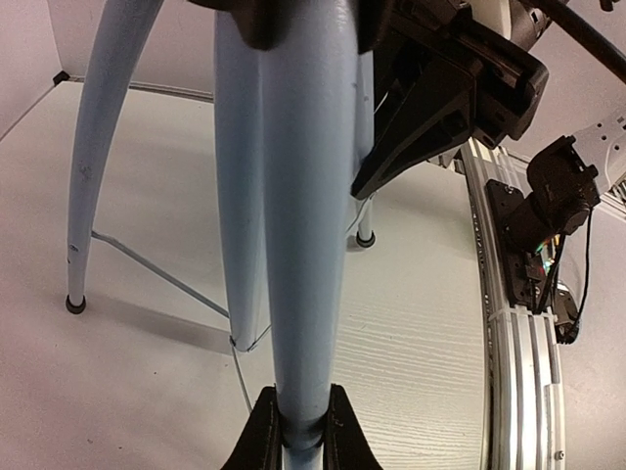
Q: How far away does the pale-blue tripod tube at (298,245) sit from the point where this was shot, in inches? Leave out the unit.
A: 1.9
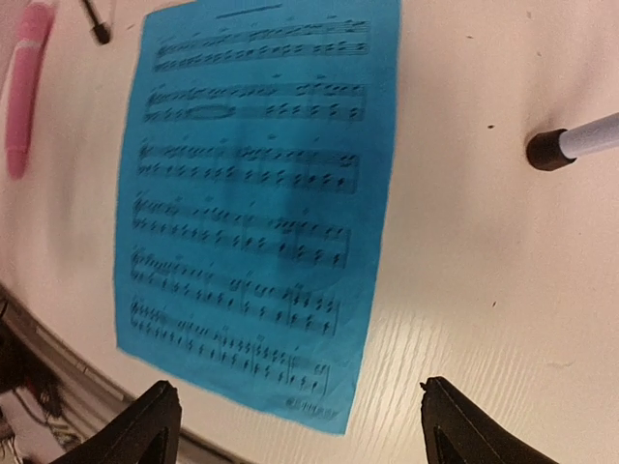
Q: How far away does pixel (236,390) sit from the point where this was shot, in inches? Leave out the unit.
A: 8.2
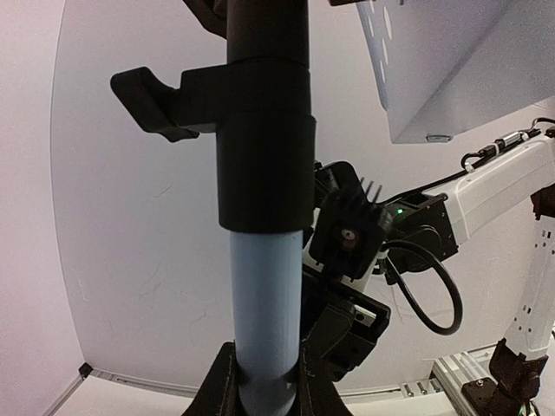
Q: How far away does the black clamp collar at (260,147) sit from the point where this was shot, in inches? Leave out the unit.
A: 2.5
